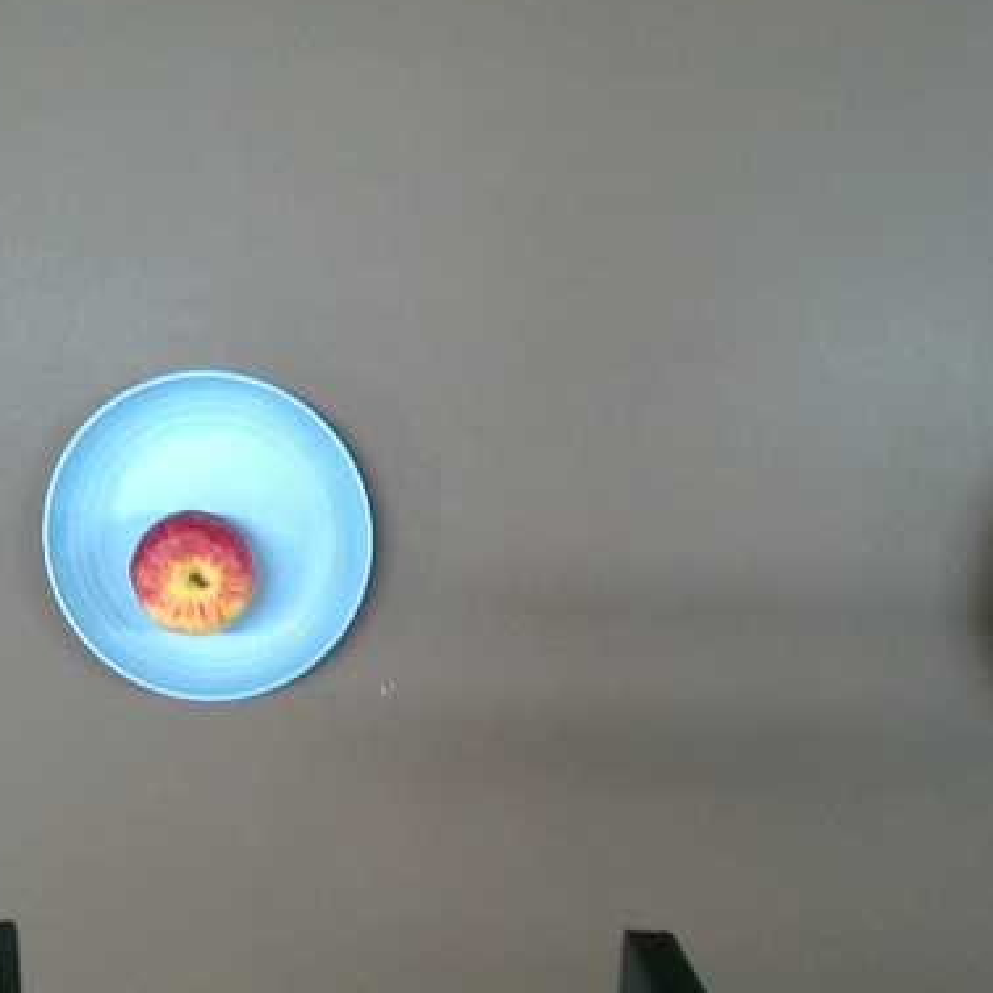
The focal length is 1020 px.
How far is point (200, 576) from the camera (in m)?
0.578
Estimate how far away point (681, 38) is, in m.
0.598
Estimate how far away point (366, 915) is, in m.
0.678
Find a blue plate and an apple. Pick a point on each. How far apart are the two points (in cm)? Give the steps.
Blue plate: at (216, 442), depth ≈ 62.5 cm
Apple: at (195, 568), depth ≈ 57.5 cm
Gap in the image plane ≈ 7.9 cm
Depth gap = 62.5 - 57.5 = 5.0 cm
Distance = sqrt(gap in the image plane^2 + depth gap^2) = sqrt(7.9^2 + 5.0^2) = 9.3 cm
